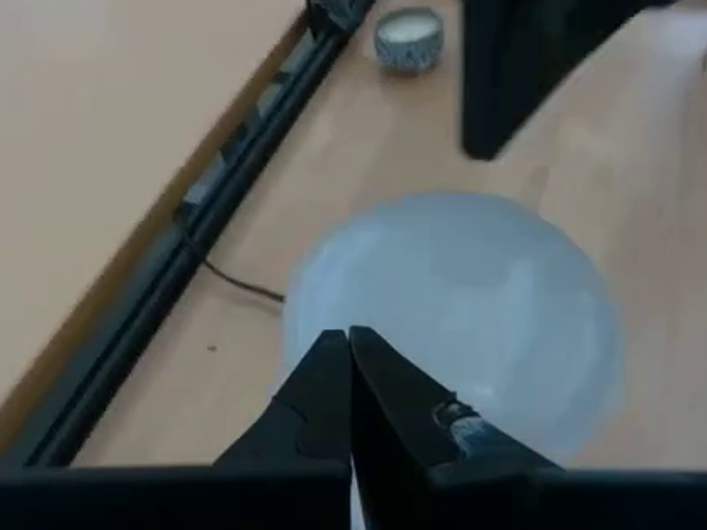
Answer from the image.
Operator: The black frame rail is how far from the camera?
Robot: 15.5 inches
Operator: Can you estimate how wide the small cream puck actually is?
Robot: 2.4 inches
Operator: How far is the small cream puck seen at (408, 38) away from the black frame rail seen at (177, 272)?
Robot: 11.4 inches
